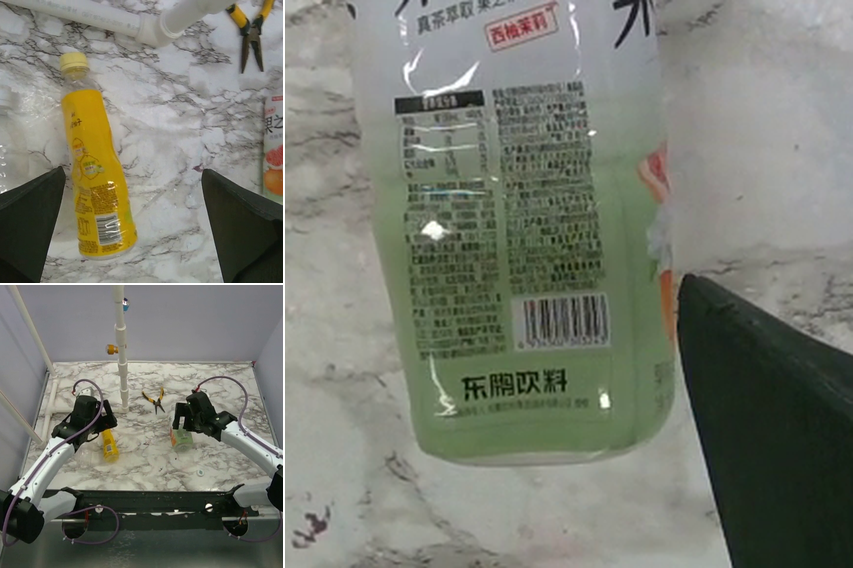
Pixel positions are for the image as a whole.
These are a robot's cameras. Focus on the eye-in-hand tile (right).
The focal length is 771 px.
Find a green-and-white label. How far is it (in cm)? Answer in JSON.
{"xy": [511, 114], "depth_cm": 19.0}
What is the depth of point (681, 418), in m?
0.271
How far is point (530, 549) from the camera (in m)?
0.293
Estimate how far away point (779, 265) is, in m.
0.255
